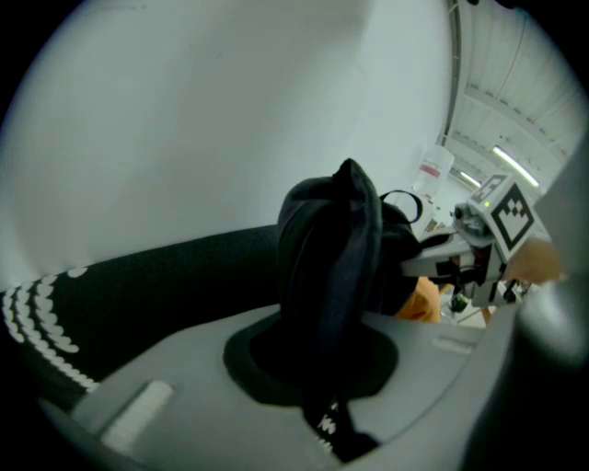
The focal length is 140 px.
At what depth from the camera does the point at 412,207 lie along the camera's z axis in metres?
1.166

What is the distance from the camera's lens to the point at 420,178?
108.3cm

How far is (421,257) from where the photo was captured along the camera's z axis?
0.453ft
